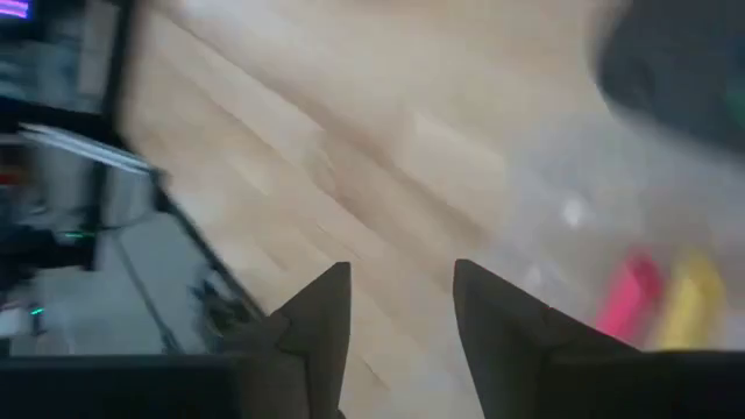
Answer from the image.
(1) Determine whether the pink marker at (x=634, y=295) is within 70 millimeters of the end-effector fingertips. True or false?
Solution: false
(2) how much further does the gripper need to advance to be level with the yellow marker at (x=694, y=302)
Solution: approx. 41 millimeters
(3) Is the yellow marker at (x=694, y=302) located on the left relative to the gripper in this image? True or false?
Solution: false
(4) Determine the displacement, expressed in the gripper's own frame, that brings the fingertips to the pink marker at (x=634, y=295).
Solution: 112 millimeters right, 40 millimeters down and 52 millimeters forward
